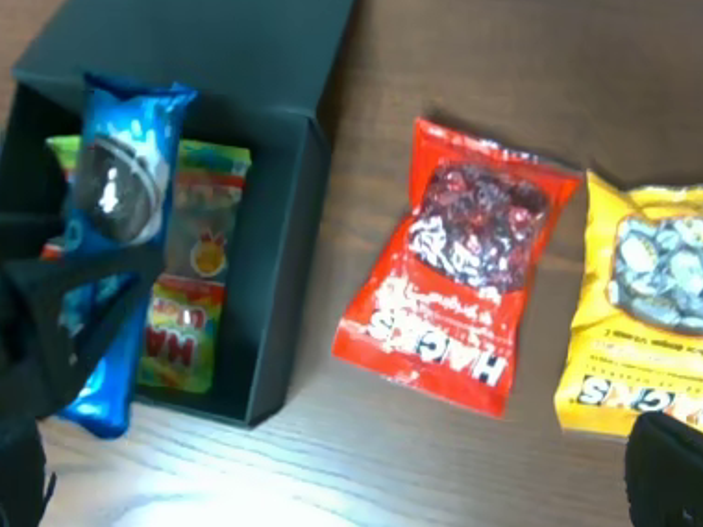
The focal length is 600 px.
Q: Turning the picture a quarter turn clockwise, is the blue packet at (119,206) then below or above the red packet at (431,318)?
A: Above
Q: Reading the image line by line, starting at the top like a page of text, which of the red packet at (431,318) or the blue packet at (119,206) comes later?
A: The red packet
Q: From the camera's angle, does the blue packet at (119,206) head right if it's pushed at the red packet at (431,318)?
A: Yes
